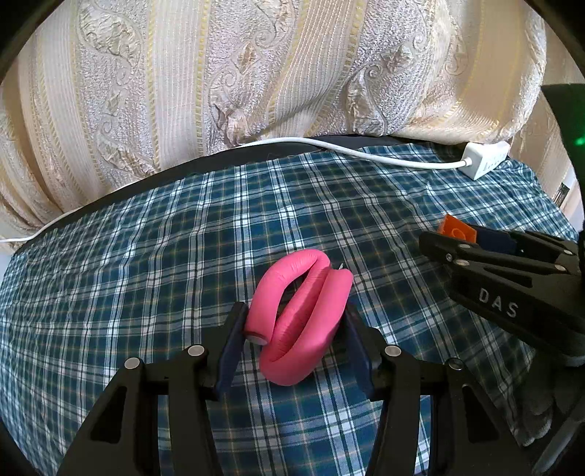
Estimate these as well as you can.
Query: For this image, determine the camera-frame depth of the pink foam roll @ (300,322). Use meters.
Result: 0.112 m.
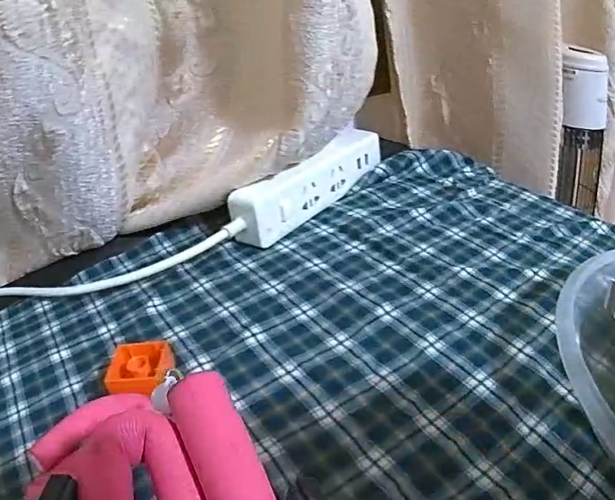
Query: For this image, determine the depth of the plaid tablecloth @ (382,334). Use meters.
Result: 0.292 m.
